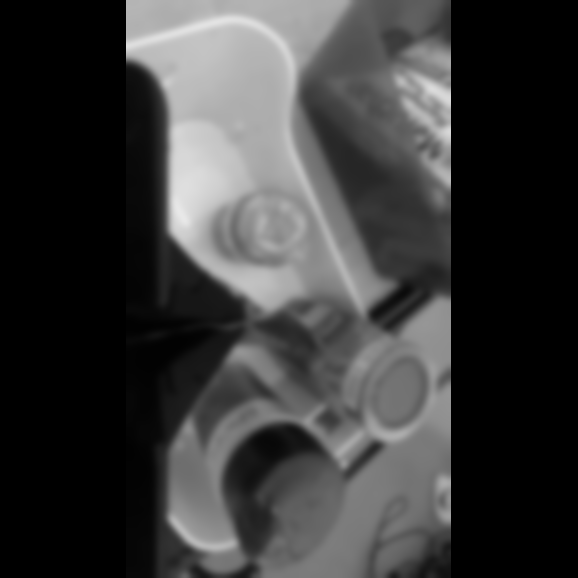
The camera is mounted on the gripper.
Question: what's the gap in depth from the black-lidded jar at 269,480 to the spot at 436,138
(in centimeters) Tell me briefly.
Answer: 6.9 cm more distance.

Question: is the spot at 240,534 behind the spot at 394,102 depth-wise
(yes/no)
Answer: No.

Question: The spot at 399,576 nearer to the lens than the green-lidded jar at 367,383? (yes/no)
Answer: No.

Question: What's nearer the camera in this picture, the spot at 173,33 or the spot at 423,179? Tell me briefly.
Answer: The spot at 173,33 is closest.

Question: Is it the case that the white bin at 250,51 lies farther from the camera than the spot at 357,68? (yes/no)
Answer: No.

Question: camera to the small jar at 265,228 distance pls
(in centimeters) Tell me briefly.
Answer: 15.4 cm or so.

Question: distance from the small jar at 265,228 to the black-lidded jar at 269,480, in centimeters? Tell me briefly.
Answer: That's roughly 10.5 cm.

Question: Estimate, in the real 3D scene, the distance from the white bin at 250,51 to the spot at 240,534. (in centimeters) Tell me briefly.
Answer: About 18.4 cm.

